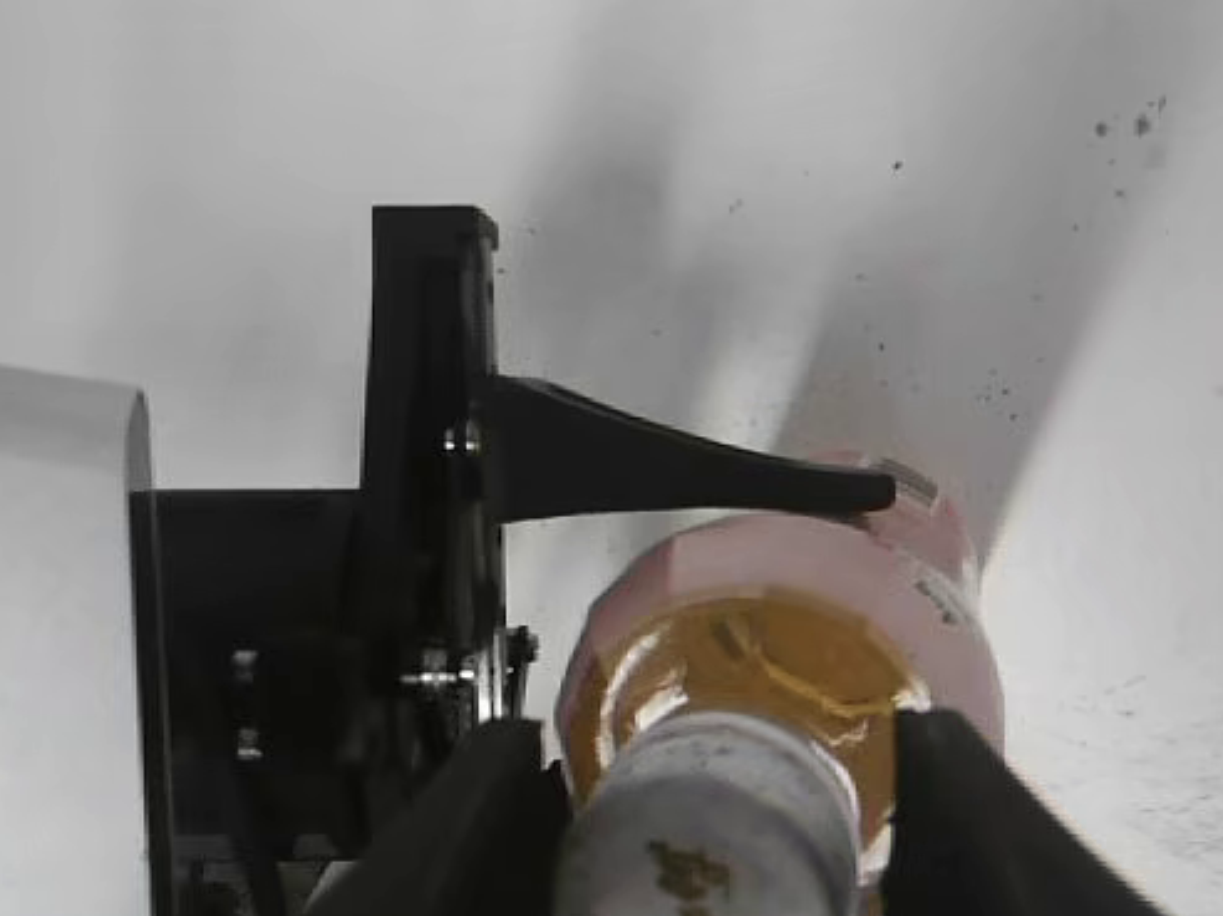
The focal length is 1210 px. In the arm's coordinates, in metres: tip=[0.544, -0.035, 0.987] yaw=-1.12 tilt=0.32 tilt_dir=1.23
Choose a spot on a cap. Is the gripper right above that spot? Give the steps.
Cap: pixel (703, 909)
Where the gripper would land: (723, 804)
Gap right in the image ≈ 0.001 m
Gap up in the image ≈ -0.006 m
Image right, in the arm's axes = (cos(yaw), sin(yaw)) = (cos(-1.12), sin(-1.12)) = (0.436, -0.900)
Image up, in the arm's axes = (-sin(yaw), cos(yaw)) = (0.900, 0.436)
Move = gap right × image right + gap up × image up = 0.001 × (0.436, -0.900) + (-0.006) × (0.900, 0.436) = (-0.005, -0.004) m
Goal = tip + move = (0.544, -0.035) + (-0.005, -0.004) = (0.539, -0.039) m
Distance to move = √((-0.005)² + (-0.004)²) = 0.006 m
Lined up (within 0.02 m)? 0.006 < 0.02, so yes
